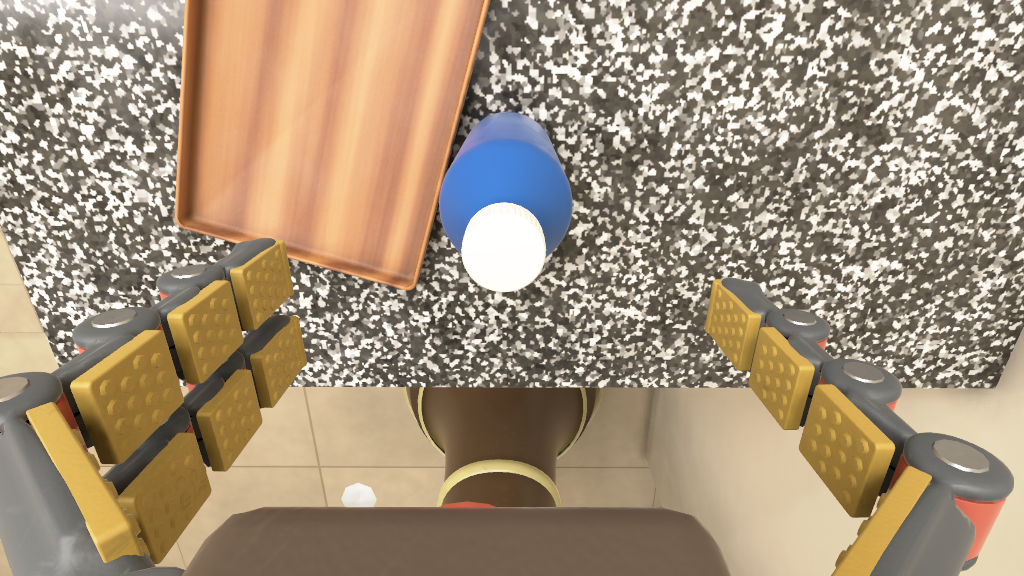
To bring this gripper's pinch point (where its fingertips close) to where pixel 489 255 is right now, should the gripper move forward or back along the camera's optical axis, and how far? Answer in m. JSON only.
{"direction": "forward", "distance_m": 0.027}

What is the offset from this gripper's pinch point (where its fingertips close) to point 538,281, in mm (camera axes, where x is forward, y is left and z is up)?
(249, -24, 10)

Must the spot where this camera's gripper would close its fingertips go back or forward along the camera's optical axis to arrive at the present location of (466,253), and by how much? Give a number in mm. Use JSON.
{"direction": "forward", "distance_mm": 26}

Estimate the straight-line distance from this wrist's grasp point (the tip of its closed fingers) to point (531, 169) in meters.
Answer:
0.086

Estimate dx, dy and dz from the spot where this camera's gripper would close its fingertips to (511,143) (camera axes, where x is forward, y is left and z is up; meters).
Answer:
(0.070, -0.003, 0.071)

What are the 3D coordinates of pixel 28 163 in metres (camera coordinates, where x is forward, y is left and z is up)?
(0.380, 0.353, 0.091)

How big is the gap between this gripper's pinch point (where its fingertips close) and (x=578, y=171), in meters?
0.237

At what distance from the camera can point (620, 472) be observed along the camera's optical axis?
5.558 feet

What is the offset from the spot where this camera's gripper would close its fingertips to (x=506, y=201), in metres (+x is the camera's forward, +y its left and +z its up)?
(0.046, -0.001, 0.041)

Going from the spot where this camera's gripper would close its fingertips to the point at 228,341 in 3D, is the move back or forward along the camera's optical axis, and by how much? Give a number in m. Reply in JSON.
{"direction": "back", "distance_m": 0.039}

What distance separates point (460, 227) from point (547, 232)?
39 mm

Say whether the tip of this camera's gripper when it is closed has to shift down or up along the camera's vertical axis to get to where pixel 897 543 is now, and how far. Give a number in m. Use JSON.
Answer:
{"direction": "down", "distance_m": 0.032}

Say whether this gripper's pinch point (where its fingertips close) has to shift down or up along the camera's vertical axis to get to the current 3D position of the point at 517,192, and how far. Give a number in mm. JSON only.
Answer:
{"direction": "up", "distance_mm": 45}

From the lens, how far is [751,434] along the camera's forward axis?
0.926 m

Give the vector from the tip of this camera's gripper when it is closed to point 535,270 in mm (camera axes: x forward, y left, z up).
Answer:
(29, -12, 12)

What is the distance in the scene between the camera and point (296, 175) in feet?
1.247

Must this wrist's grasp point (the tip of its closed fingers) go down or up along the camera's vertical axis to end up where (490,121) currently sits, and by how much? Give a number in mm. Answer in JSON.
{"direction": "up", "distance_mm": 108}

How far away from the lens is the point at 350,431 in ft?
5.341

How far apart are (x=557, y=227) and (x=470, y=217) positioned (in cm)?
4.3

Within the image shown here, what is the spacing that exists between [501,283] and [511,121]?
14.4cm
